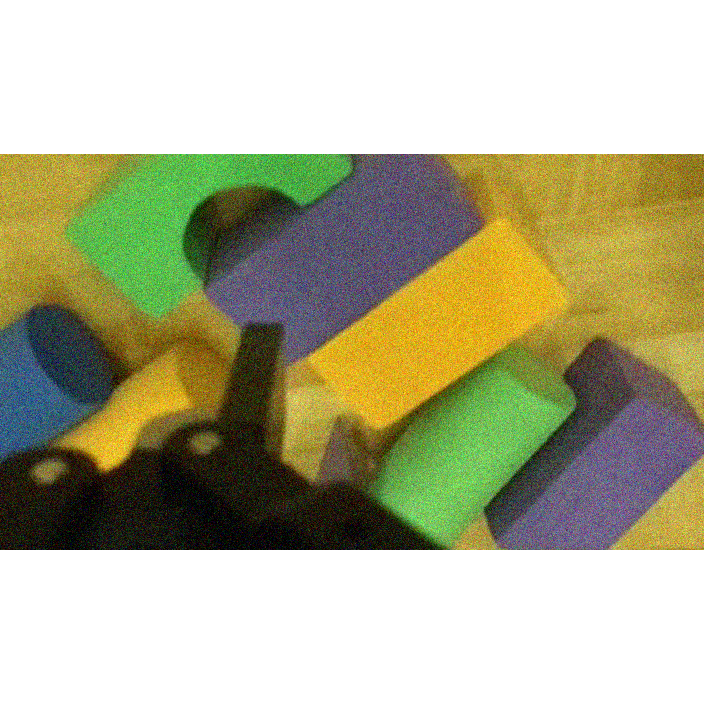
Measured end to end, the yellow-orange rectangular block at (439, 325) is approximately 2.9 inches.
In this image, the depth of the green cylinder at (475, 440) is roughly 10.3 inches.
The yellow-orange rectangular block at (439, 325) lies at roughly 9.7 inches from the camera.
